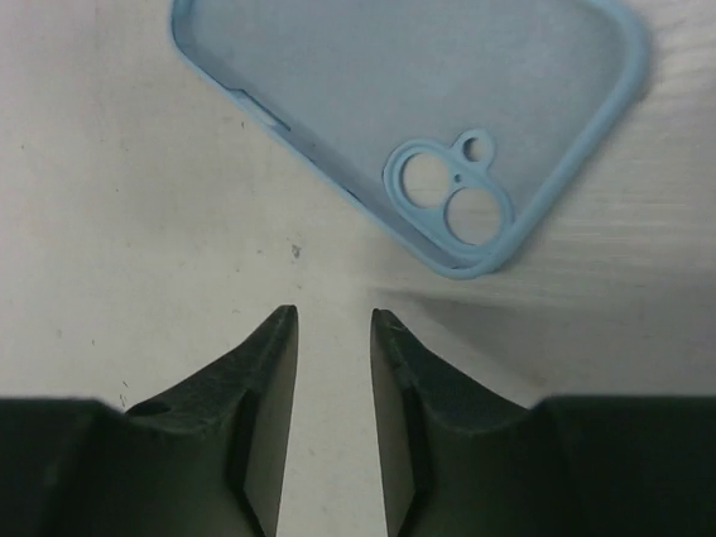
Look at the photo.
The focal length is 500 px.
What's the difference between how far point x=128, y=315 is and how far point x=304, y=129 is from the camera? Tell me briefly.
Roughly 11 centimeters.

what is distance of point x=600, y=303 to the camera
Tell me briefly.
13 centimeters, roughly.

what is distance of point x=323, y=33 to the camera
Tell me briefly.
About 16 centimeters from the camera.

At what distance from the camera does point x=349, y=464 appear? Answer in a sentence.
It's 20 centimeters away.

